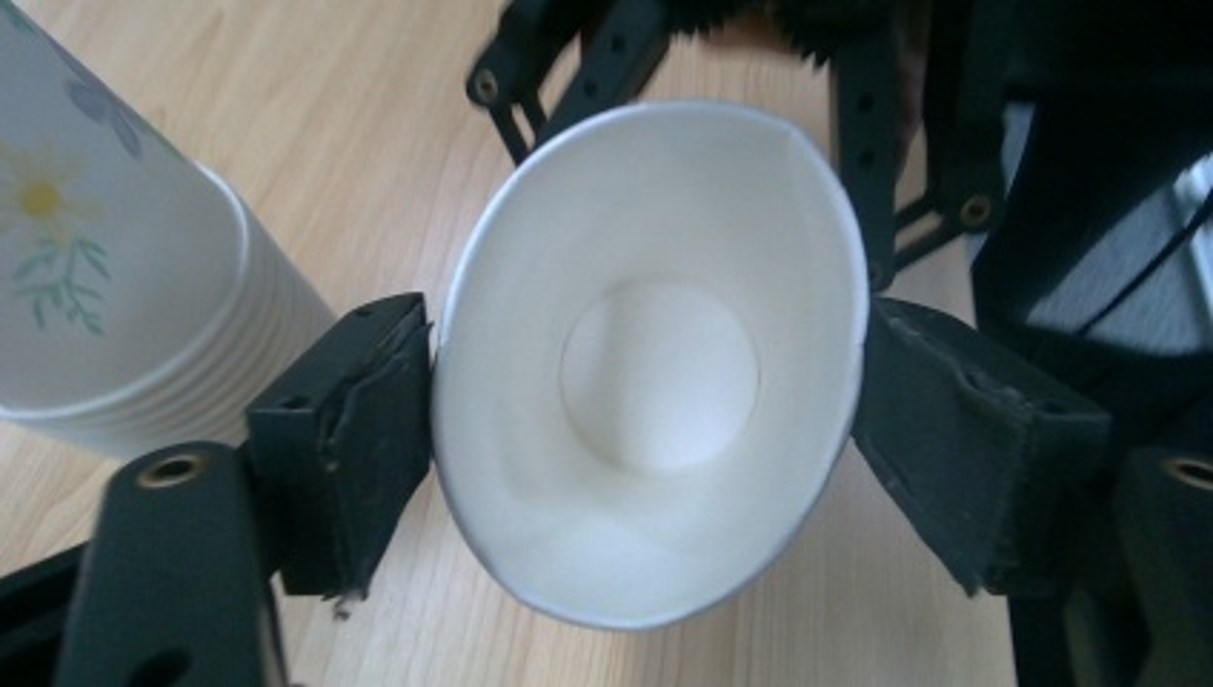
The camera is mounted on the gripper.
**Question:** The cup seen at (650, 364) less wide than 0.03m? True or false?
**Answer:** false

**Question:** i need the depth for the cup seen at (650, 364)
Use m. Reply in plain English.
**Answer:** 0.124m from the camera.

